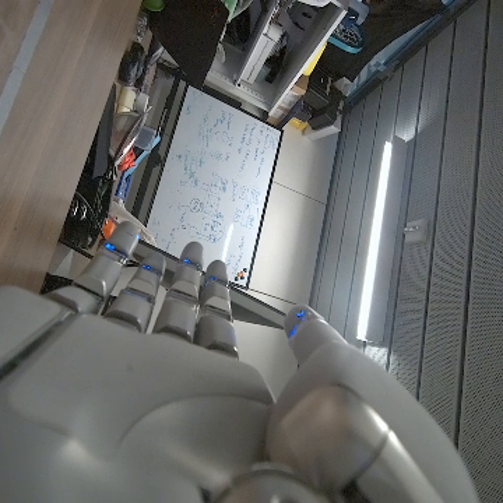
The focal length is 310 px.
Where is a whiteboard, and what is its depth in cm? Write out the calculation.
Position in the image: (207, 208)
Edges: (164, 170), (265, 200)
Span in the image = sqrt((265 - 164)**2 + (200 - 170)**2) = 105 px
True span ~ 72.9 cm
Distance from the camera = focal length * true span / span in the image = 310 * 72.9 / 105 = 215.2 cm
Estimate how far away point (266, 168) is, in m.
2.229
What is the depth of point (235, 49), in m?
2.296
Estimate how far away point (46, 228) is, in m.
0.392
